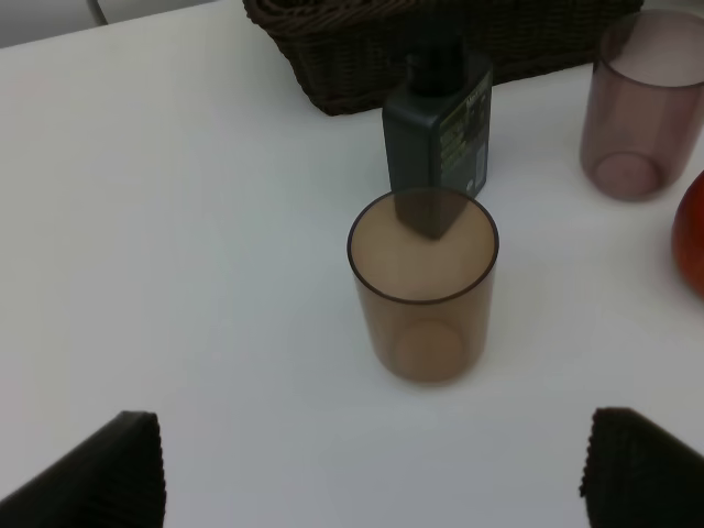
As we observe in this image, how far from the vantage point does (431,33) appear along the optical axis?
34.9 centimetres

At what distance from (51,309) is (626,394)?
1.176 ft

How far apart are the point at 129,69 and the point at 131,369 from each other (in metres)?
0.303

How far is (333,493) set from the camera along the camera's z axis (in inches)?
13.78

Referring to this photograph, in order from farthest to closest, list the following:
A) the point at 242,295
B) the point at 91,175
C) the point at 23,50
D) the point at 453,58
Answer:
the point at 23,50
the point at 91,175
the point at 242,295
the point at 453,58

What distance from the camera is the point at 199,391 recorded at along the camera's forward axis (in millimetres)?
397

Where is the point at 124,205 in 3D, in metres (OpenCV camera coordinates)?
(-0.167, -0.040, 0.496)

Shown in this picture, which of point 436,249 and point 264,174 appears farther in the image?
point 264,174

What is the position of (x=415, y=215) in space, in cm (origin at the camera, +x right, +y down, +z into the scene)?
(3.4, -2.4, 35.5)

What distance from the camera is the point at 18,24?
2.272 feet

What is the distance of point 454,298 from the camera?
1.010 ft

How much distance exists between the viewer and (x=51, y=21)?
0.692 m

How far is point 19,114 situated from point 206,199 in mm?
212

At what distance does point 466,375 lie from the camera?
14.88 inches

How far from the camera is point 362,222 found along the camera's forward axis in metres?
0.340

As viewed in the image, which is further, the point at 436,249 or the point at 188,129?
the point at 188,129

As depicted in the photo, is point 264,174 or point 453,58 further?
point 264,174

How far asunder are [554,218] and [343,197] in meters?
0.143

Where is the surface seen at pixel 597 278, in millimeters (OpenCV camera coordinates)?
(148, 11, 404)

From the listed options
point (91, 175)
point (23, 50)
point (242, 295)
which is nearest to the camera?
point (242, 295)

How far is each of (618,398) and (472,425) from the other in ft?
0.257

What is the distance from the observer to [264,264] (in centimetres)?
44.7

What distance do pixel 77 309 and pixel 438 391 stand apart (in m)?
0.243
